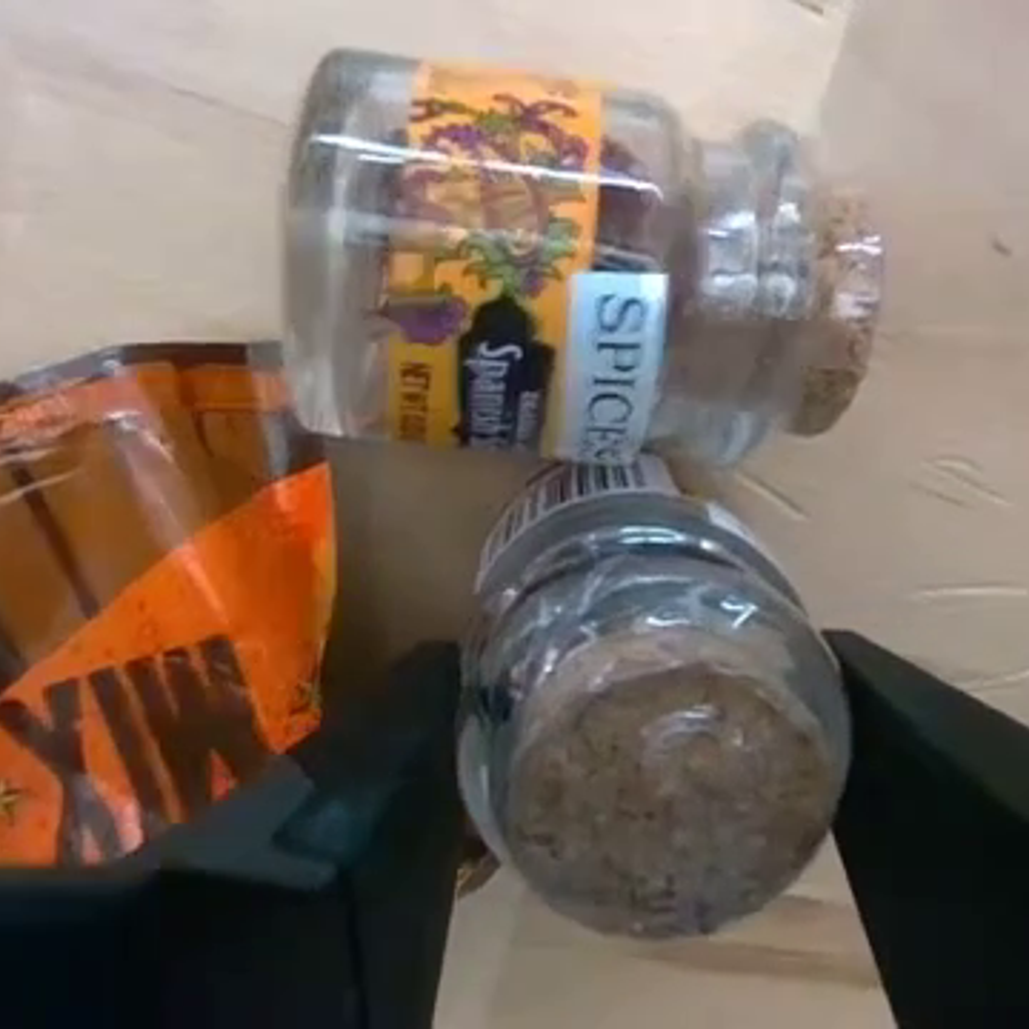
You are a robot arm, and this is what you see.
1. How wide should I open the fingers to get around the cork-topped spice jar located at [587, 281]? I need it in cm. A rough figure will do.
I'd estimate 4 cm.
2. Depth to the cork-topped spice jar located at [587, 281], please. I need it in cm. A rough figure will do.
9 cm.
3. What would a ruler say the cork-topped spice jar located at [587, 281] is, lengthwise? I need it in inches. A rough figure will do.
2 in, roughly.
